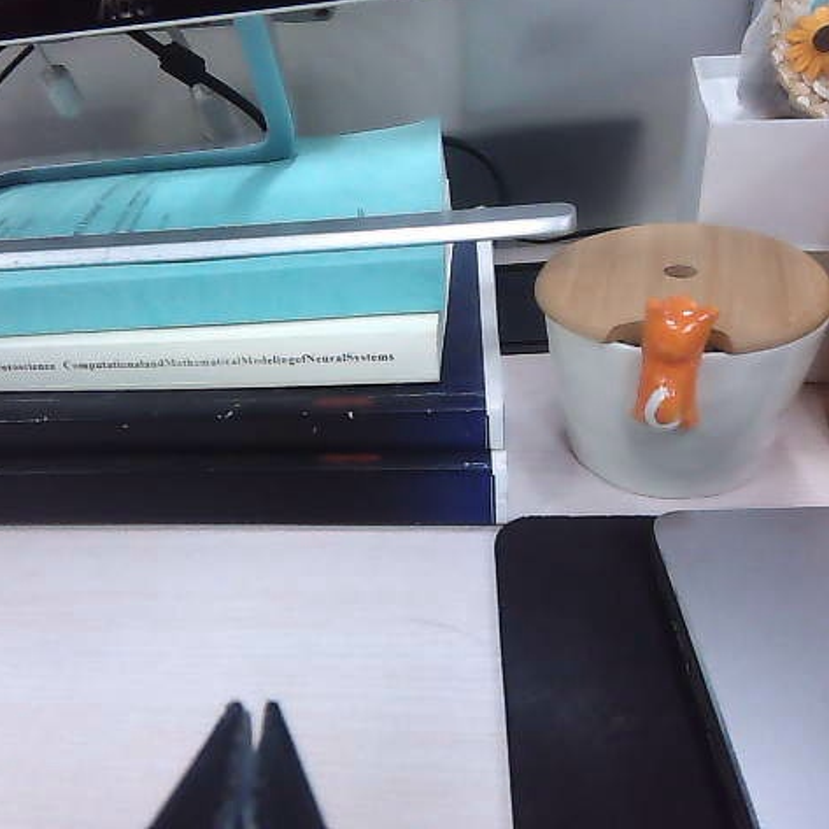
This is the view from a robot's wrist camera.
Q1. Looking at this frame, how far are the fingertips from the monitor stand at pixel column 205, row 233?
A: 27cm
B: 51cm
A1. A: 27cm

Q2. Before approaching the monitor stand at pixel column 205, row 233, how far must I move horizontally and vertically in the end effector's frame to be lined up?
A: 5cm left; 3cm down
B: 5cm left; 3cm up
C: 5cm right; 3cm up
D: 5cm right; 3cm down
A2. A: 5cm left; 3cm down

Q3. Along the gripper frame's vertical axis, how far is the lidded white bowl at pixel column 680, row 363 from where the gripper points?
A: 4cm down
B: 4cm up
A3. A: 4cm down

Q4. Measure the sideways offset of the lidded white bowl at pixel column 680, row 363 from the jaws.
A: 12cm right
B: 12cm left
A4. A: 12cm right

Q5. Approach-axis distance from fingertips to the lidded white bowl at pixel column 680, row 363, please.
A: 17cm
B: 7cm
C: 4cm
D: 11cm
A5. A: 17cm

